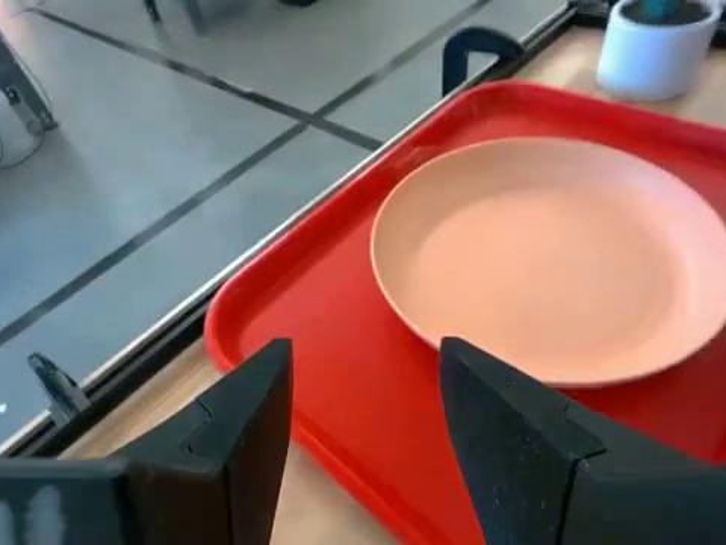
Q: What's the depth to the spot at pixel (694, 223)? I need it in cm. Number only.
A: 36.8
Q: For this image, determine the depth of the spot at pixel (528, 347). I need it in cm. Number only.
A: 34.9
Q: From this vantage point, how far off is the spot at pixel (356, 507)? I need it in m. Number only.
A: 0.294
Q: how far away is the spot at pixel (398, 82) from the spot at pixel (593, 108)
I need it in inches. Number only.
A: 82.0
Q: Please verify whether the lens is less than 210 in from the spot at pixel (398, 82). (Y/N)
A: Y
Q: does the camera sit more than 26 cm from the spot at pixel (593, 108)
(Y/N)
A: Y
